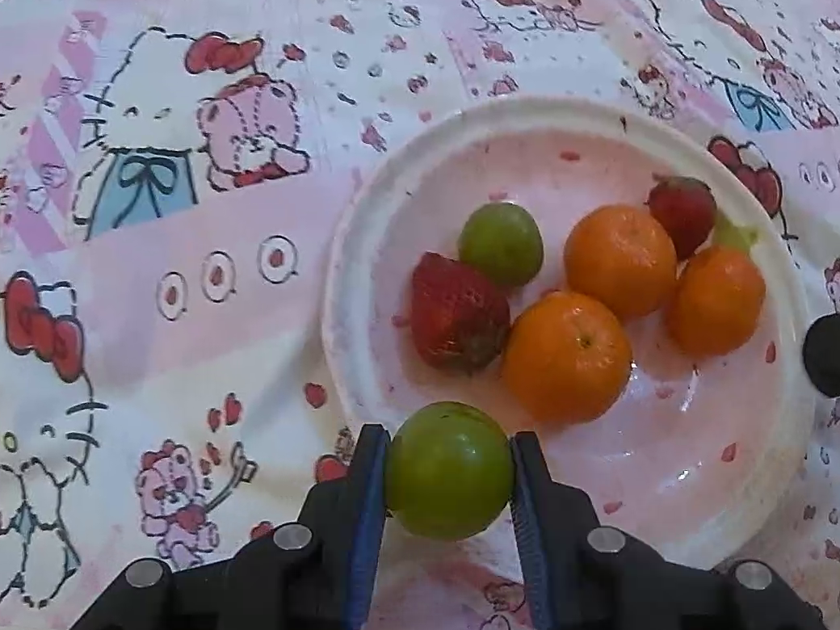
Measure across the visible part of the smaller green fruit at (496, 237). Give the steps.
True size ≈ 3.1 cm
Edges: (468, 219), (541, 266)
Size in pixels = sqrt((541 - 468)^2 + (266 - 219)^2) = 87 px
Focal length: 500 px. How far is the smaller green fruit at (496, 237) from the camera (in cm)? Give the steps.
Depth = focal length * true size / size in pixels = 500 * 3.1 / 87 = 17.8 cm
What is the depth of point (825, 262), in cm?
20.6
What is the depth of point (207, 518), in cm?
14.2
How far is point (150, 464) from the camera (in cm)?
14.9
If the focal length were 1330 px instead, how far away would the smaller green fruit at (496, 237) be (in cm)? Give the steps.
Depth = focal length * true size / size in pixels = 1330 * 3.1 / 87 = 47.4 cm
